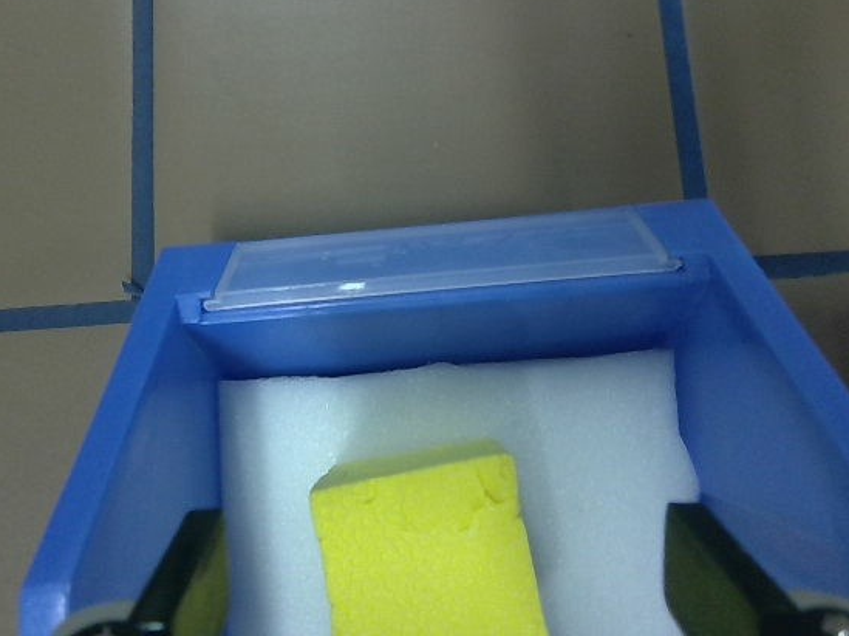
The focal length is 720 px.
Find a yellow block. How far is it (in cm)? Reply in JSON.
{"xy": [427, 545], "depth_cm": 19.3}
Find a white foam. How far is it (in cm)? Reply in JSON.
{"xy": [582, 421], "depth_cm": 25.4}
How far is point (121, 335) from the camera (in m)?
0.30
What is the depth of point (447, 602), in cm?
19.0
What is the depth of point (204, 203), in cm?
31.1
